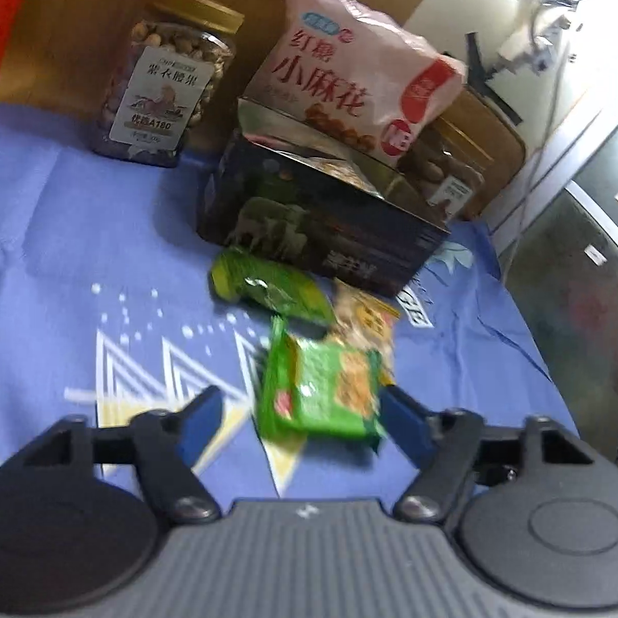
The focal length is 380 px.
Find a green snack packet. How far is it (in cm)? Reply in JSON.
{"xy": [239, 274], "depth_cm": 25.3}
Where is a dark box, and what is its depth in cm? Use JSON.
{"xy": [270, 200], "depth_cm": 26.5}
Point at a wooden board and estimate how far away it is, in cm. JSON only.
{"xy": [70, 34], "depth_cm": 24.7}
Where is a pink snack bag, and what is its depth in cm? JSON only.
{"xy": [344, 70], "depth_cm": 32.3}
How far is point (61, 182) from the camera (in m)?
0.222
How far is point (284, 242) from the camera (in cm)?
29.3
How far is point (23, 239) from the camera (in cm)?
17.3
